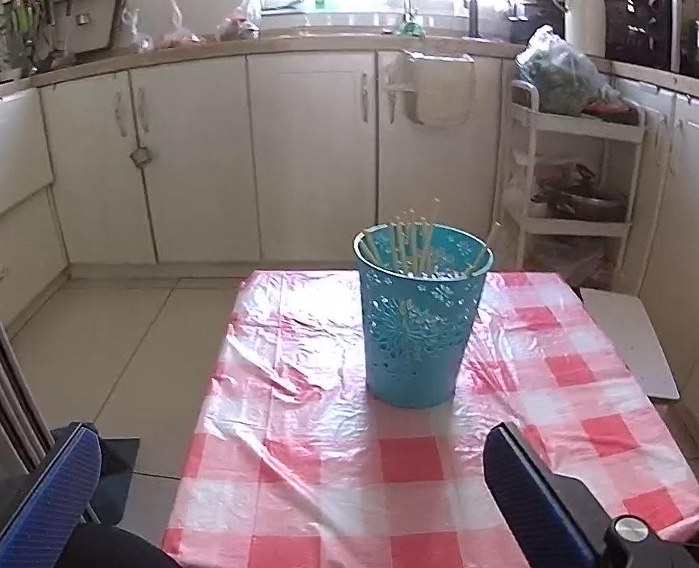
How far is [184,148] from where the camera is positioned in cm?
136.3

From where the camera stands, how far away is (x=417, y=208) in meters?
1.458

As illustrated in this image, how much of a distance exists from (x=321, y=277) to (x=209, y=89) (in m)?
0.867

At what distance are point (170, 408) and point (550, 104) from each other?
1195 mm

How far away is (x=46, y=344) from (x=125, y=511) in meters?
0.716

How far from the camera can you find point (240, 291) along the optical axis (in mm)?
679

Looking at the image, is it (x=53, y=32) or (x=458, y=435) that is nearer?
(x=458, y=435)

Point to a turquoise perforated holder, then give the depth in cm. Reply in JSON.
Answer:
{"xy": [418, 317], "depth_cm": 42.2}

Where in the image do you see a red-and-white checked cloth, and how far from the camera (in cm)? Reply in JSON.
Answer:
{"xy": [409, 487], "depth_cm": 39.2}

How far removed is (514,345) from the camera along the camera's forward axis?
584mm

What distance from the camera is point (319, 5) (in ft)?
5.448

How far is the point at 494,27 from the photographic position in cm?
169.5

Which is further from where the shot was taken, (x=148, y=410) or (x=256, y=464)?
(x=148, y=410)

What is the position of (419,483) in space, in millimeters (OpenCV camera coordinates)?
(66, 175, 396)

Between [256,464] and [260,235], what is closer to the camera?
[256,464]

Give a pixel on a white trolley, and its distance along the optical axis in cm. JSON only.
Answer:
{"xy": [572, 177], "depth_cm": 130.5}

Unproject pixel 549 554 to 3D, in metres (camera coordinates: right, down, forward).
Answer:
(0.041, 0.052, 0.077)

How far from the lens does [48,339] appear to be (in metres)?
1.253

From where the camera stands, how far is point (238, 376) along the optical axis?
0.517 meters

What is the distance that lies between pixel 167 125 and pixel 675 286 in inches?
59.12
